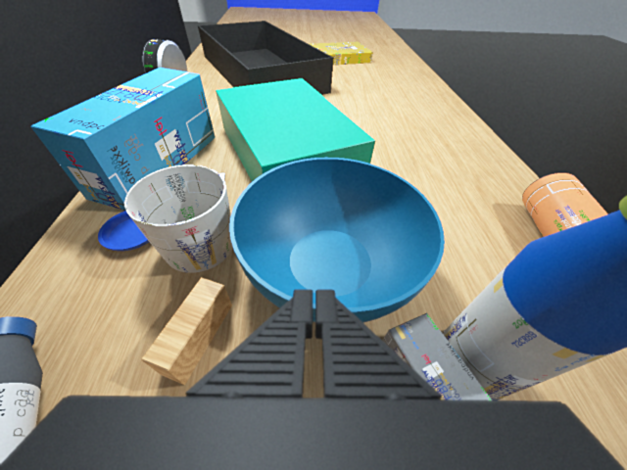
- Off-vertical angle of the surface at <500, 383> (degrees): 0°
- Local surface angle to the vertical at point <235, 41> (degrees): 0°
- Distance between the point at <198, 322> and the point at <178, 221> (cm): 14 cm
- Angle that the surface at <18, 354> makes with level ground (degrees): 62°
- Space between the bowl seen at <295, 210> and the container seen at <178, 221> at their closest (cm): 1 cm
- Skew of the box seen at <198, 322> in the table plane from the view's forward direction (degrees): 16°
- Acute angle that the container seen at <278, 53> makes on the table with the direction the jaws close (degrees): 60°
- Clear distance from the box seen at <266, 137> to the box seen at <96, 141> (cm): 2 cm
